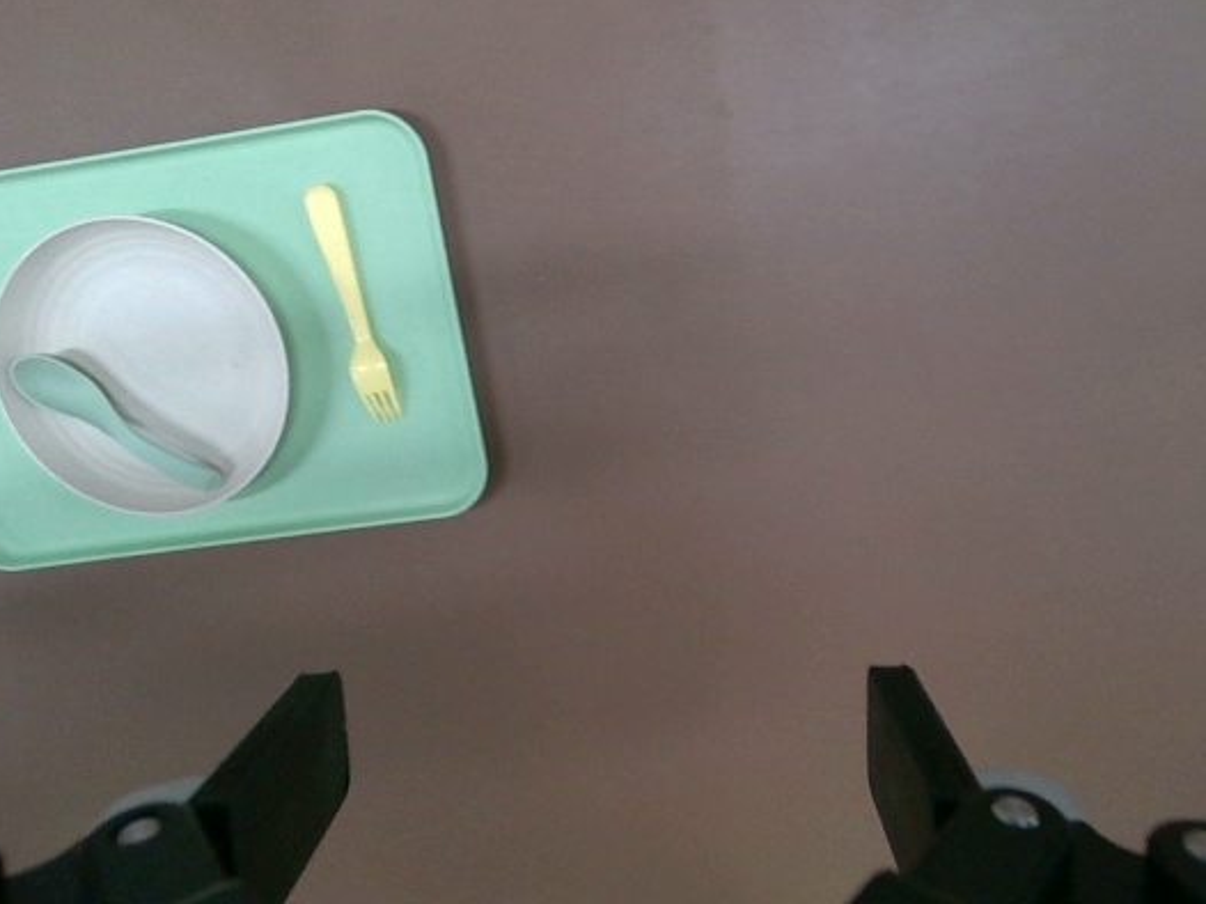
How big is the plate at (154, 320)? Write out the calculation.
Physical span ≈ 19.7 cm
Edge pixels: (29, 254), (253, 478)
Span in pixels = √((253 − 29)² + (478 − 254)²) = 317 px
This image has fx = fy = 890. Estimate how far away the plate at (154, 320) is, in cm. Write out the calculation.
Depth = focal length × physical span / span in pixels = 890 × 19.7 / 317 = 55.3 cm
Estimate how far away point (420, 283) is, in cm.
56.9
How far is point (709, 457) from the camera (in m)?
0.586
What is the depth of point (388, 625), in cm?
62.5
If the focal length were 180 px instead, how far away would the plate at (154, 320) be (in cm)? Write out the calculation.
Depth = focal length × physical span / span in pixels = 180 × 19.7 / 317 = 11.2 cm
